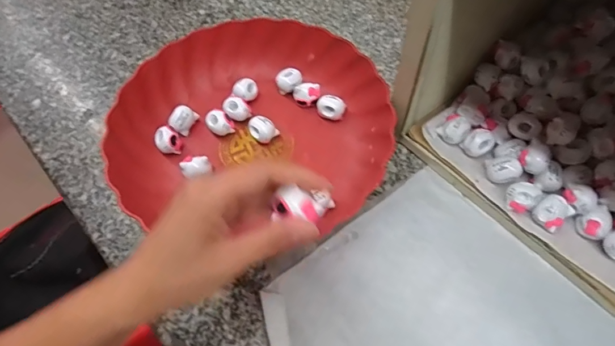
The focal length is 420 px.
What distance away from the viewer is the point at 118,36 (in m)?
0.494

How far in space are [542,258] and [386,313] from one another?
132 mm

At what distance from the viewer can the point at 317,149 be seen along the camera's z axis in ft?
1.299

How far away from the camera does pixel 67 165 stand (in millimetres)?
400

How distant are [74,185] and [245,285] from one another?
0.635ft

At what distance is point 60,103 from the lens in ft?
1.453

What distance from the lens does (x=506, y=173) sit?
0.334 meters

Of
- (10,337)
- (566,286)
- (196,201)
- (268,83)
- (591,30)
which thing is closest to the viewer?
(196,201)

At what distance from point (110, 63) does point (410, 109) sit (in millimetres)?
338

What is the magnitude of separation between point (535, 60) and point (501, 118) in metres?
0.053

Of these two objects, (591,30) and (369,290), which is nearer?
(369,290)

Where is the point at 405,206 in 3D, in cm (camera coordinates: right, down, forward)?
(8.3, 2.8, 35.1)

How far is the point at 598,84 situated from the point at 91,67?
19.80 inches

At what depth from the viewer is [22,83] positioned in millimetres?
461

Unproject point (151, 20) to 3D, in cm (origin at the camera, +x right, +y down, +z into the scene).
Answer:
(-19.0, -18.6, 50.7)

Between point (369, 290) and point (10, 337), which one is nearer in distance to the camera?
point (10, 337)

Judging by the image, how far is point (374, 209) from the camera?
35.4cm

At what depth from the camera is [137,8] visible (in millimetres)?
518

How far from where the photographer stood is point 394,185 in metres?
0.371

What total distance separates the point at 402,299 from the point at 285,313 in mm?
89

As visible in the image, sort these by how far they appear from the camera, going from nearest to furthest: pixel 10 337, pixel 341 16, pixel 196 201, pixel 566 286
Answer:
1. pixel 196 201
2. pixel 10 337
3. pixel 566 286
4. pixel 341 16

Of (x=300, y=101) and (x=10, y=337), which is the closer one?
(x=10, y=337)

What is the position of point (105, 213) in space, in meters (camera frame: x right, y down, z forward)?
(-0.179, 0.036, 0.370)
